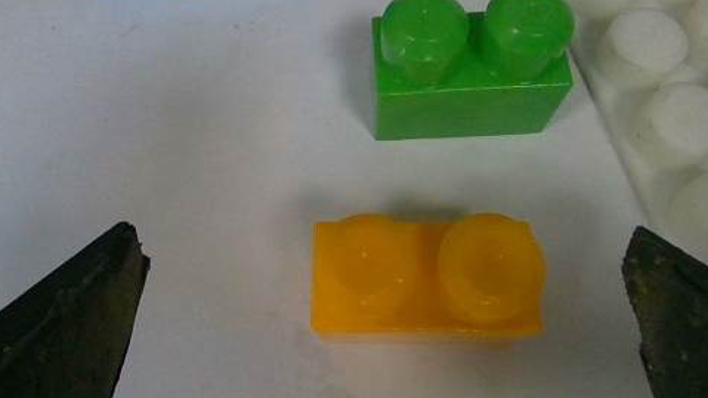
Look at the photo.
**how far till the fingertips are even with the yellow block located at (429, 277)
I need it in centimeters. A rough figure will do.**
4 centimeters

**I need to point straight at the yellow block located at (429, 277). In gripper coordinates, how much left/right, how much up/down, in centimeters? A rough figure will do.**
right 2 centimeters / down 4 centimeters

